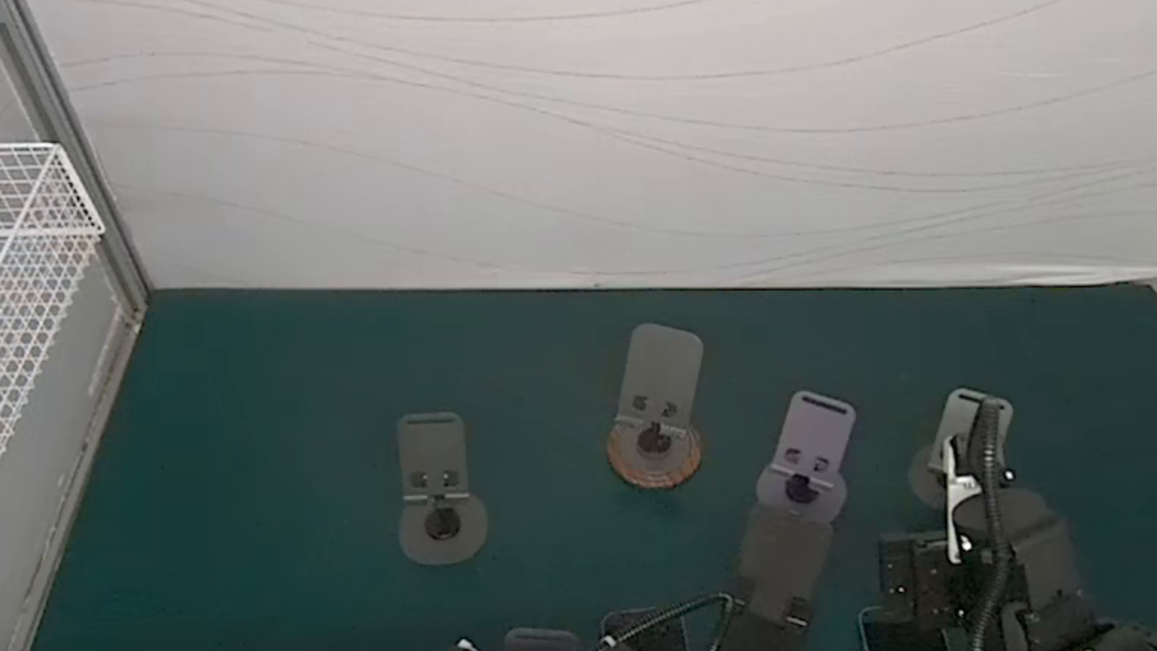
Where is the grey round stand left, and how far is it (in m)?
(441, 525), 1.059 m
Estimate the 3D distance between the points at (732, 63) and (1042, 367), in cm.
46.3
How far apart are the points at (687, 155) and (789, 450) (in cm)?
34.2
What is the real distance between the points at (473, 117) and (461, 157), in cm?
5.3
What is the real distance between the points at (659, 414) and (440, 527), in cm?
23.4
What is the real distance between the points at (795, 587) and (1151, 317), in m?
0.621
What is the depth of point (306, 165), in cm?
114.8
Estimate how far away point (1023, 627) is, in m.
0.676
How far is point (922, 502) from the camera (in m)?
1.071
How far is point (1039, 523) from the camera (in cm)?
67.4
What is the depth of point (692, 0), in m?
1.013
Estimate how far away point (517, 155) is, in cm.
114.9
